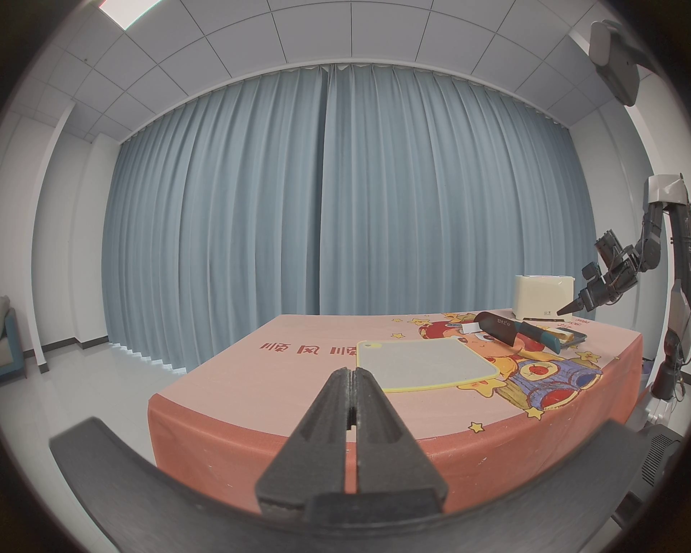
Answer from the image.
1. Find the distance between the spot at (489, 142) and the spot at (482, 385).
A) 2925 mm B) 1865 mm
B) 1865 mm
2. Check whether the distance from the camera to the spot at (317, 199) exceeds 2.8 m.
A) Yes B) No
B) No
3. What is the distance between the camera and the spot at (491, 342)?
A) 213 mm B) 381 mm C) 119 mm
B) 381 mm
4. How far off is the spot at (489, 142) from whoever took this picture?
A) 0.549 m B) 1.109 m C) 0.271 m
B) 1.109 m
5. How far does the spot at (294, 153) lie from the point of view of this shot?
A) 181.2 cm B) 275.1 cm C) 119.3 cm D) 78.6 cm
C) 119.3 cm
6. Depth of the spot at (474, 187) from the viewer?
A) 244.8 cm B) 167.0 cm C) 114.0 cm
C) 114.0 cm
